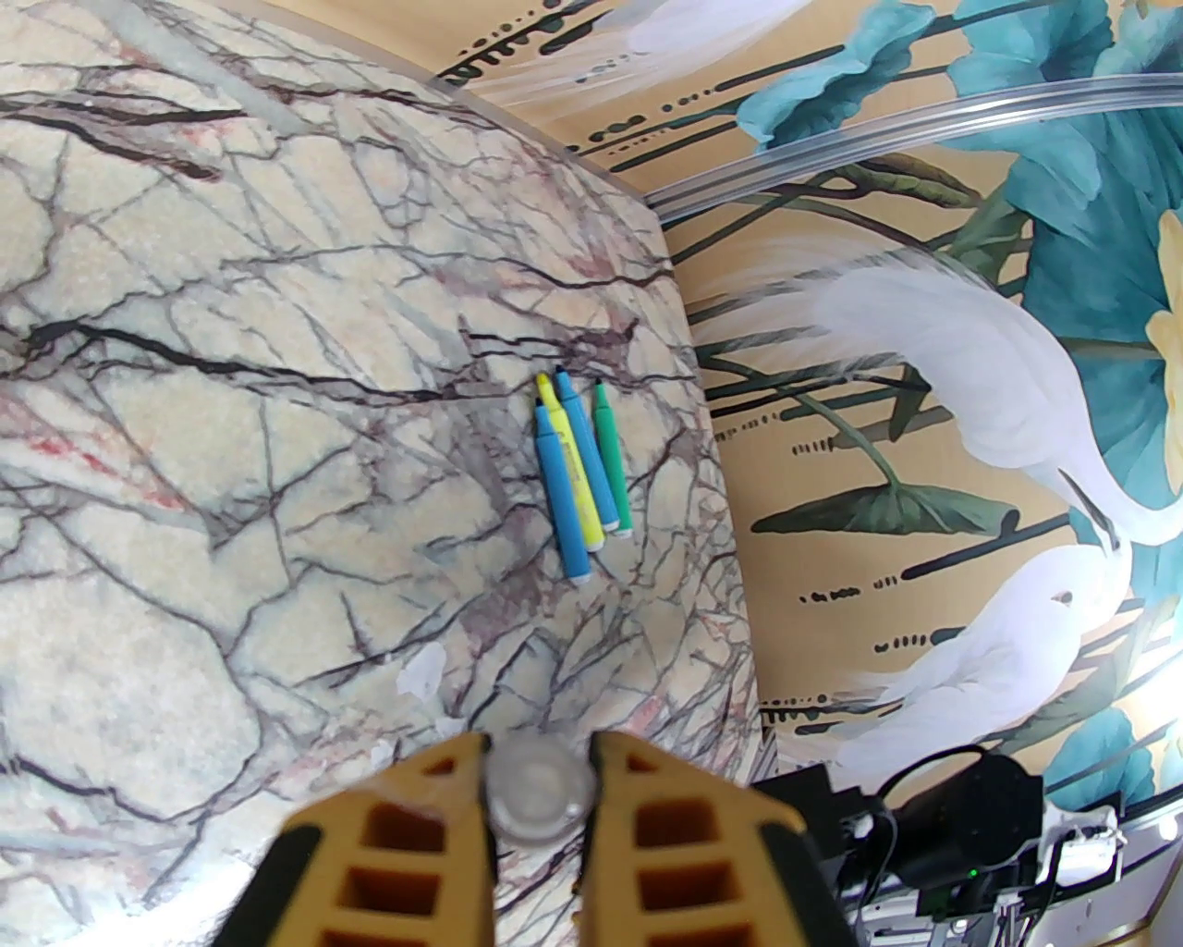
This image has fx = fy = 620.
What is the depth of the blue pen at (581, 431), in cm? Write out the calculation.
True size ≈ 11.9 cm
Endpoints: (560, 368), (614, 528)
Apparent size = √((614 - 560)² + (528 - 368)²) = 169 px
Distance = focal length · true size / apparent size = 620 · 11.9 / 169 = 43.7 cm
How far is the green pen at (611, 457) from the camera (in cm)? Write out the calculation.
True size ≈ 11.9 cm
Endpoints: (597, 381), (626, 536)
Apparent size = √((626 - 597)² + (536 - 381)²) = 158 px
Distance = focal length · true size / apparent size = 620 · 11.9 / 158 = 46.7 cm
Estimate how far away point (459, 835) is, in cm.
6.1
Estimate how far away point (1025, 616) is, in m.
0.556
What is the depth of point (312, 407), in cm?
26.1
